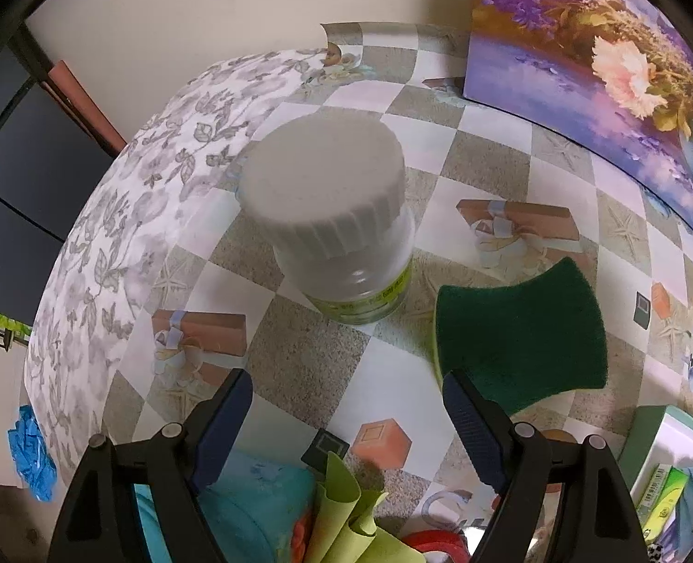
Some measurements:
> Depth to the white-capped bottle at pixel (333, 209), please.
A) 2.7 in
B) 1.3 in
A
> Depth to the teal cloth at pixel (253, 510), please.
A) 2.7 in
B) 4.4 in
A
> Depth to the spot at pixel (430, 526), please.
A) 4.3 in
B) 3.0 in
A
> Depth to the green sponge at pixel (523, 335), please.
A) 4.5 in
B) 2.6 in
A
